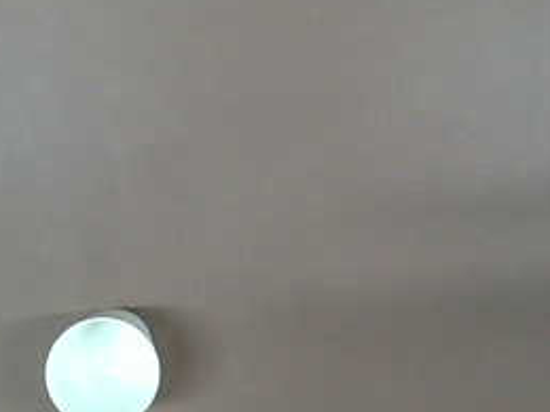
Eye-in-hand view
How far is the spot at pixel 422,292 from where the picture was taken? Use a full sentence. Measured from the camera, the spot at pixel 422,292 is 66.0 cm away.
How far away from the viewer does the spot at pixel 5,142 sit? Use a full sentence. The depth of the spot at pixel 5,142 is 62.0 cm.
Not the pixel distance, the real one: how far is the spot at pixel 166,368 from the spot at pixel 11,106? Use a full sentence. distance from the spot at pixel 166,368 to the spot at pixel 11,106 is roughly 23.5 cm
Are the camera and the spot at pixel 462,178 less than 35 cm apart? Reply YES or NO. NO.
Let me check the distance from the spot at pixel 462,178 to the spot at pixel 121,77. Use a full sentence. The estimated distance from the spot at pixel 121,77 to the spot at pixel 462,178 is 28.0 cm.
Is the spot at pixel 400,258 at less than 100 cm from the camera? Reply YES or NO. YES.
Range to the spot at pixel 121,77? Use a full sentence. From the viewpoint of this photo, the spot at pixel 121,77 is 62.5 cm away.
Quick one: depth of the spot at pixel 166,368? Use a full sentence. The picture puts the spot at pixel 166,368 at a depth of 64.5 cm.
